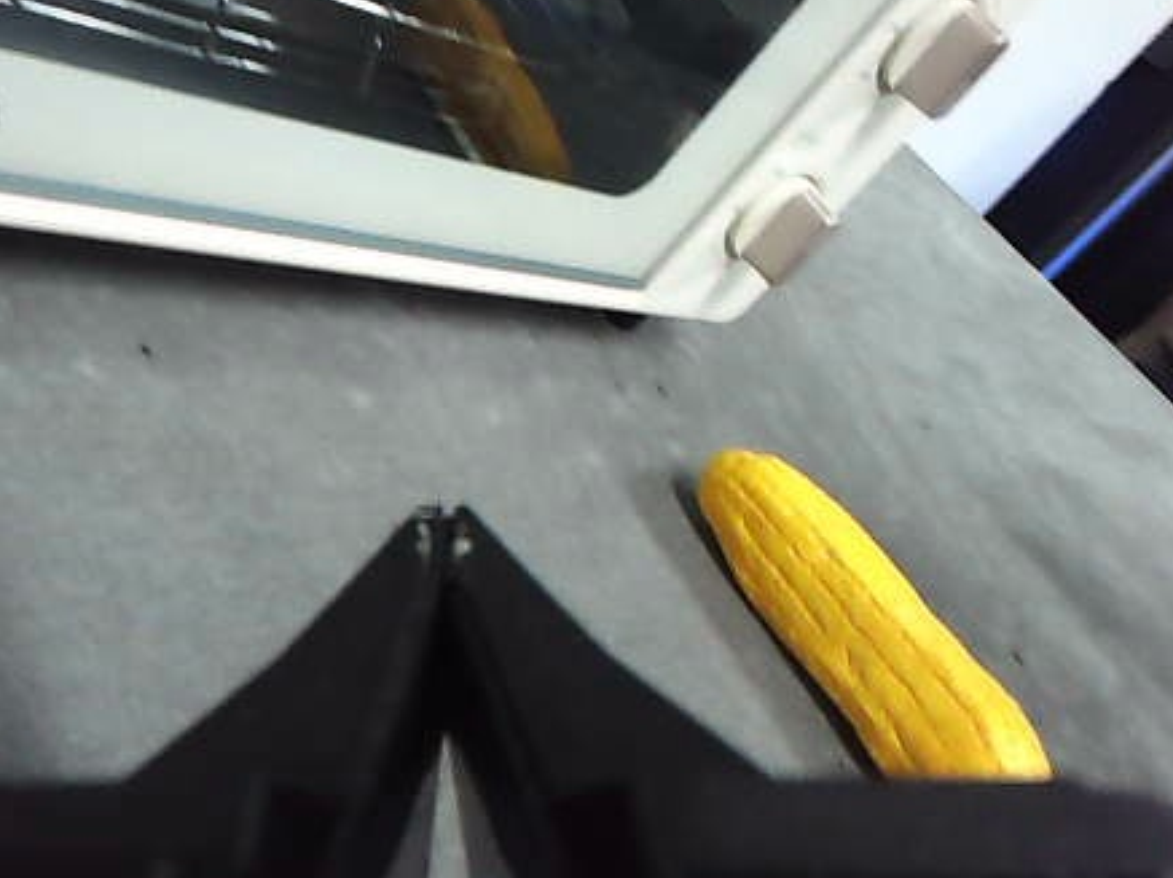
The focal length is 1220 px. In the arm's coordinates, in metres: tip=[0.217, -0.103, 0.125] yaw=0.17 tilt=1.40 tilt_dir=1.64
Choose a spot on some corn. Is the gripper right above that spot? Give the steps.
Corn: at (865, 610)
Spot straight below the gripper: below the image
Error right in the image ≈ 0.194 m
Error up in the image ≈ 0.165 m
Image right, in the arm's axes = (cos(yaw), sin(yaw)) = (cos(0.17), sin(0.17)) = (0.986, 0.169)
Image up, in the arm's axes = (-sin(yaw), cos(yaw)) = (-0.169, 0.986)
Move = error right × image right + error up × image up = 0.194 × (0.986, 0.169) + 0.165 × (-0.169, 0.986) = (0.163, 0.195) m
Target = tip + move = (0.217, -0.103) + (0.163, 0.195) = (0.380, 0.092) m
Length of the move = √(0.163² + 0.195²) = 0.254 m
Lined up (within 0.02 m)? 0.254 ≥ 0.02, so no
